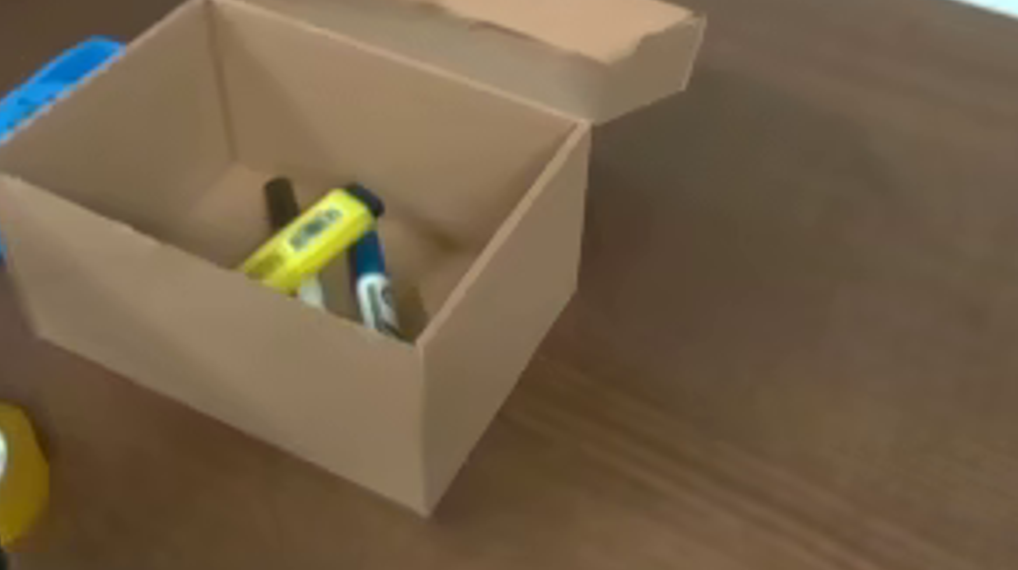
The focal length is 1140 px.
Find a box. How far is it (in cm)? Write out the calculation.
Location: (390, 57)
Endpoints: (117, 59), (574, 271)
Size in the image = √((574 − 117)² + (271 − 59)²) = 504 px
True size ≈ 21.1 cm
Depth = focal length × true size ÷ size in the image = 1140 × 21.1 ÷ 504 = 47.7 cm
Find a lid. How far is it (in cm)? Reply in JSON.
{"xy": [477, 12], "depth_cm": 60.1}
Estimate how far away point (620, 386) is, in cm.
48.3
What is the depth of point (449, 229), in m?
0.532
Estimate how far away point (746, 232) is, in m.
0.557
